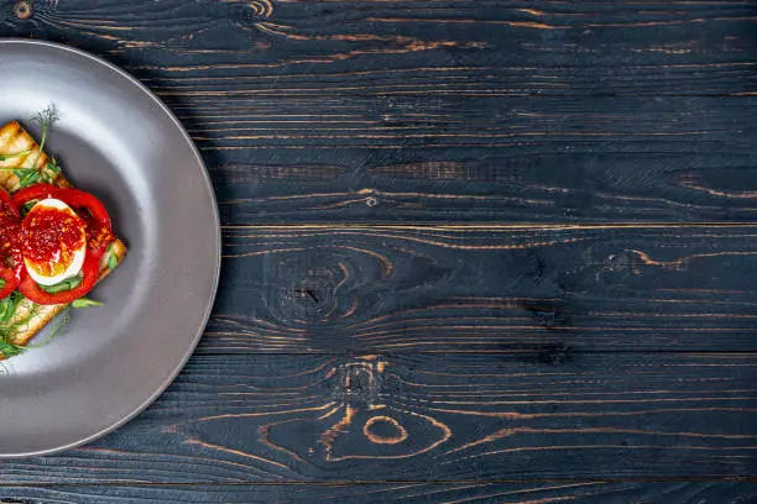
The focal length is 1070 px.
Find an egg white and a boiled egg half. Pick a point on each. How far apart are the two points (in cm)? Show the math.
Egg white: at (76, 253), depth: about 66.8 cm
Boiled egg half: at (52, 242), depth: about 66.3 cm
Gap in the image plane: about 1.5 cm
Depth gap = 66.8 - 66.3 = 0.5 cm
Straight-line distance = sqrt(gap in the image plane^2 + depth gap^2) = sqrt(1.5^2 + 0.5^2) = 1.6 cm
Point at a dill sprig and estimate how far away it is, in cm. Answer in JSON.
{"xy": [45, 126], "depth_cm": 69.5}
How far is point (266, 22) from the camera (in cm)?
72.0
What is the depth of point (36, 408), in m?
0.692
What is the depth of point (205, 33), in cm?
71.9
